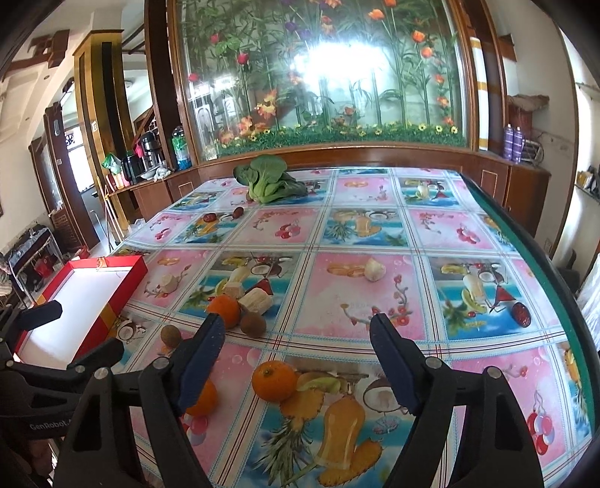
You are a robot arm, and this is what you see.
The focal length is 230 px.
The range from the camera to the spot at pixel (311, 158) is 122.6 cm.
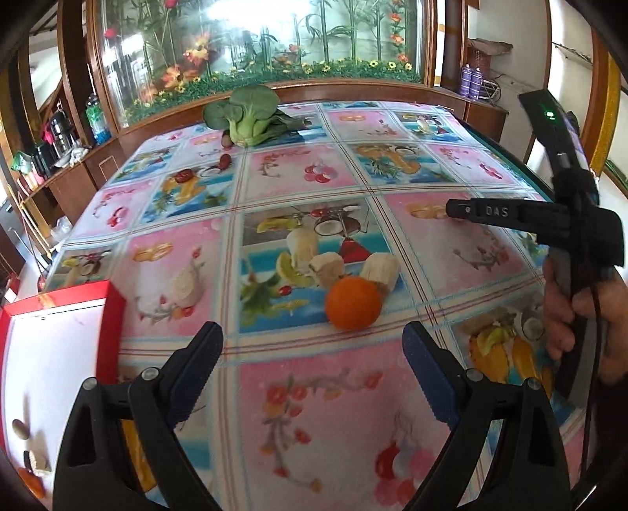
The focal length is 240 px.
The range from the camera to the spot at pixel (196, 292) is 16.5 cm.
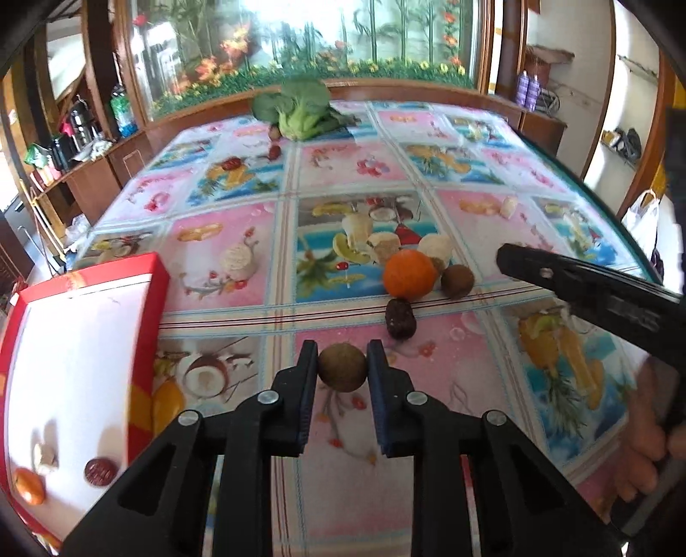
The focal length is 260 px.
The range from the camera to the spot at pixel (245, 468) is 5.0 cm.
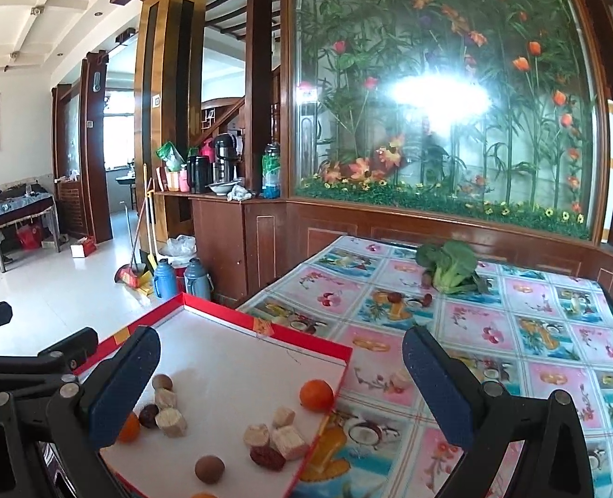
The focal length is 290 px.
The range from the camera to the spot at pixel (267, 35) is 146.8 cm.
